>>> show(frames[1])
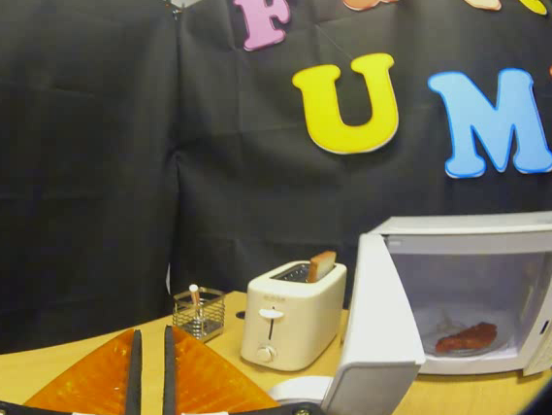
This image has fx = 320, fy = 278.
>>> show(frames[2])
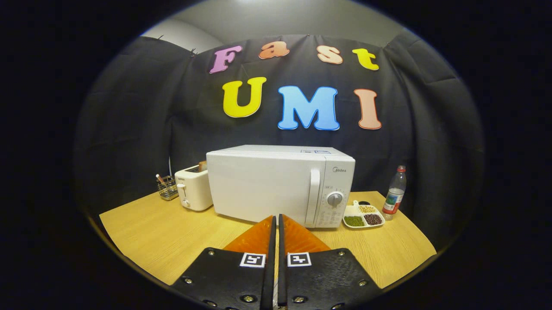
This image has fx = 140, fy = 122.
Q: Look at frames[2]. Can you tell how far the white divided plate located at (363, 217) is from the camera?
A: The camera is 36.4 centimeters from the white divided plate located at (363, 217).
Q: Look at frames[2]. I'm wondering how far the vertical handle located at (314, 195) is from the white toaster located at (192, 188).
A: 38.9 centimeters
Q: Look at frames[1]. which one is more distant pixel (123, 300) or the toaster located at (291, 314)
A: I'd go with pixel (123, 300).
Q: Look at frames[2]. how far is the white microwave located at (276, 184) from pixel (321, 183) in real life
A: They're about 10.7 centimeters apart.
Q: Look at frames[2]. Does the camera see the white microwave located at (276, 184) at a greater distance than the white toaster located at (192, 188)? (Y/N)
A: N.
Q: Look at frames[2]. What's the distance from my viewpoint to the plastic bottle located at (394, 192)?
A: 31.6 centimeters, roughly.
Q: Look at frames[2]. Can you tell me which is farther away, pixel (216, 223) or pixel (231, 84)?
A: Pixel (231, 84).
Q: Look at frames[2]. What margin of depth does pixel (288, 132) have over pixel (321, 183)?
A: Looks like 44.5 centimeters.
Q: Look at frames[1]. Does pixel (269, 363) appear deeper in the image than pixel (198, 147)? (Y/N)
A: N.
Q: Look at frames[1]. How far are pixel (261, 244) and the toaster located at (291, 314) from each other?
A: approx 52.9 centimeters
